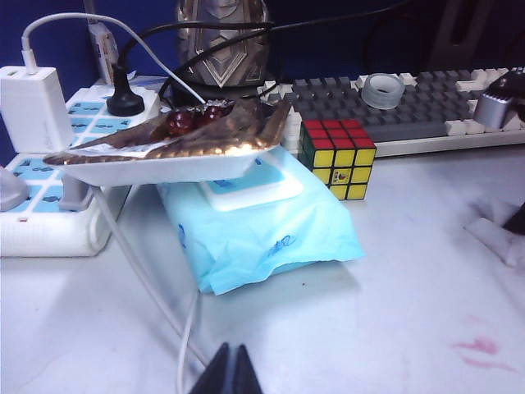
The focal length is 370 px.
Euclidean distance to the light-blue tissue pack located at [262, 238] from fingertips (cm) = 15.3
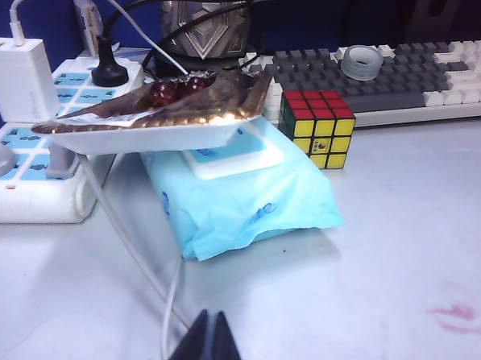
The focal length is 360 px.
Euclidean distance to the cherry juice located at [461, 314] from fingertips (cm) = 20.8
